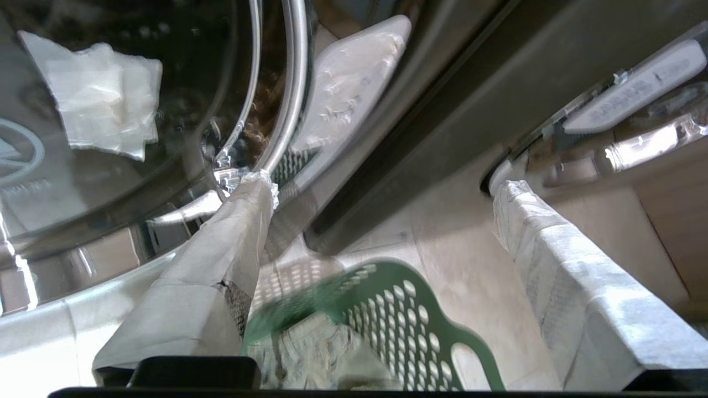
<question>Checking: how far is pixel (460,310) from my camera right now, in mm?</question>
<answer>The range from the camera to pixel (460,310) is 886 mm.</answer>
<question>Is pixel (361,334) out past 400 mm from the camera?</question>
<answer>yes</answer>
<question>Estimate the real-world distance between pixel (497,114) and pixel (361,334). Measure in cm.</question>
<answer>The distance of pixel (497,114) from pixel (361,334) is about 43.0 cm.</answer>
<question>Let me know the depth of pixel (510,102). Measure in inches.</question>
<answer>The z-distance from the camera to pixel (510,102) is 11.4 in.</answer>
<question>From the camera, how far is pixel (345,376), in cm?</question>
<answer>Pixel (345,376) is at a depth of 61.3 cm.</answer>
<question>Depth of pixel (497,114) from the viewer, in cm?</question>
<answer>The camera is separated from pixel (497,114) by 30.4 cm.</answer>
